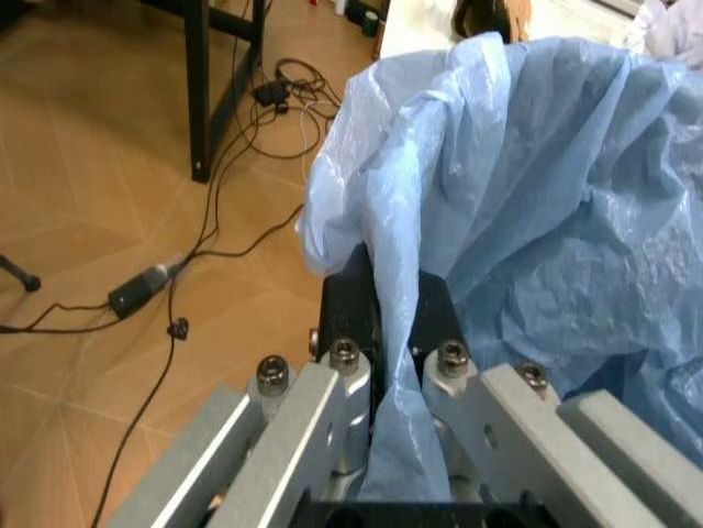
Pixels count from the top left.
Operator: For this image, determine the depth of pixel (87,40).
Robot: 1.51 meters
Operator: Estimate how far from the lens pixel (113,161) is.
Robot: 1.20 meters
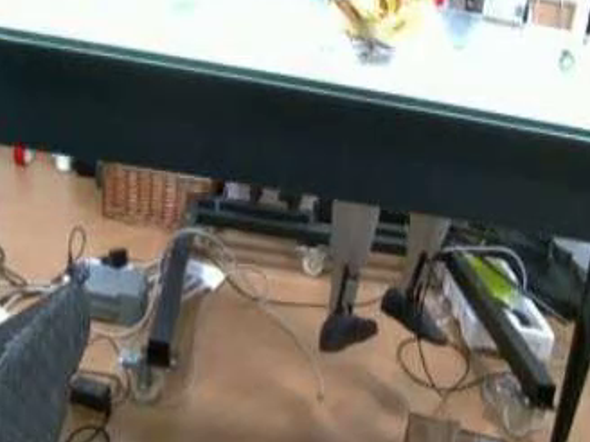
Operator: For this image, determine the depth of pixel (80,248).
Robot: 1.98 meters
Operator: Estimate how far from the lens pixel (58,239) is.
Robot: 2.02 meters
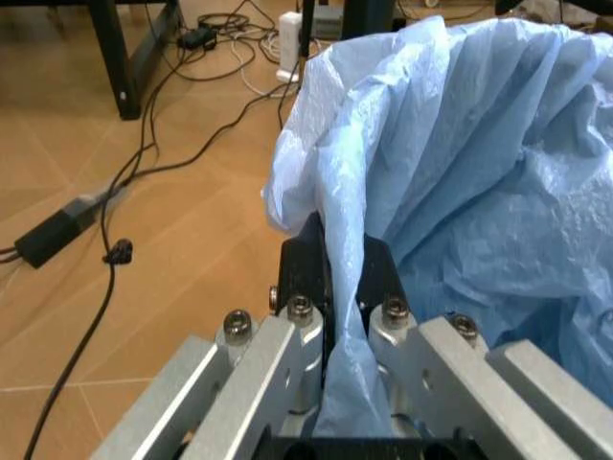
Operator: For this image, determine the depth of pixel (56,55).
Robot: 1.25 meters
Operator: Estimate how far from the lens pixel (91,70) is.
Robot: 1.16 meters
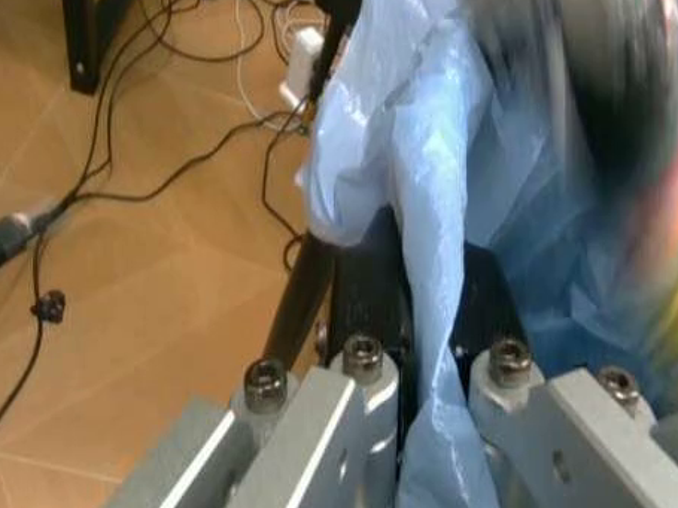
Operator: For this image, determine the depth of pixel (559,155).
Robot: 0.13 meters
Operator: Estimate how far from the lens pixel (116,3) is.
Robot: 1.29 meters
